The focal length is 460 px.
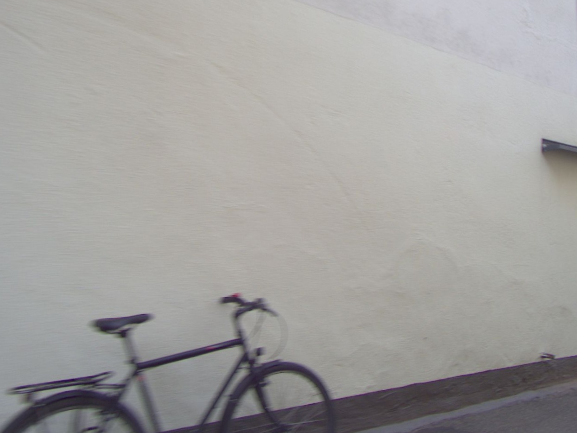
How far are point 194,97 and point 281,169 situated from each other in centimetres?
71

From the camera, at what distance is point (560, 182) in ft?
15.6

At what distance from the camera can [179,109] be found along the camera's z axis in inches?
103

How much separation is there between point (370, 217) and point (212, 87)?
57.3 inches

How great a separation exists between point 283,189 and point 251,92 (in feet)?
2.05

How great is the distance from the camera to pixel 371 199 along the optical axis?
11.1ft

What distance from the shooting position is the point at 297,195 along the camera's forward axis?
307cm

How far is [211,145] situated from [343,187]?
1007mm

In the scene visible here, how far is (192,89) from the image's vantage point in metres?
2.66

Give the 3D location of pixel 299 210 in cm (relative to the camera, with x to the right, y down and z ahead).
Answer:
(7, -4, 308)

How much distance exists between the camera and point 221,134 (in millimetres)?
2749

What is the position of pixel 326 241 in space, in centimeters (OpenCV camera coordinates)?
(27, 17, 318)

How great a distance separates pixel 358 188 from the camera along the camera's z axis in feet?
10.8

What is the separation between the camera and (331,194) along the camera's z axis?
10.5 feet

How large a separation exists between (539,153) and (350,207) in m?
2.46

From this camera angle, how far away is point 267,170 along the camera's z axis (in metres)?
2.94

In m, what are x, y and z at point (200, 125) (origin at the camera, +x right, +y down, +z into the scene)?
(-0.52, -0.51, 2.69)
